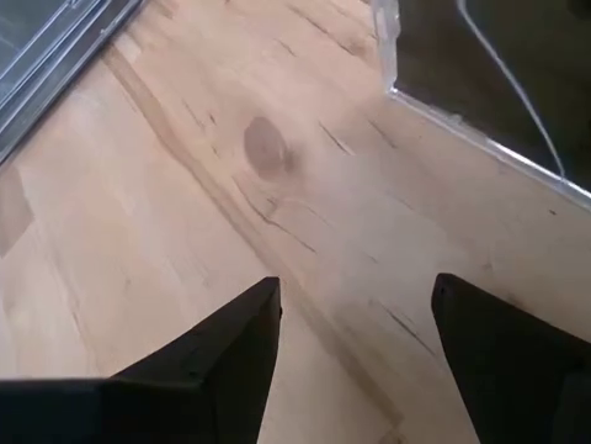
Of point (523, 333) and point (245, 68), nearest the camera position is point (523, 333).
From the camera's viewpoint, the farther of point (429, 322) and point (262, 20) is point (262, 20).
From the look of it, point (96, 218) is 8 inches from the camera.
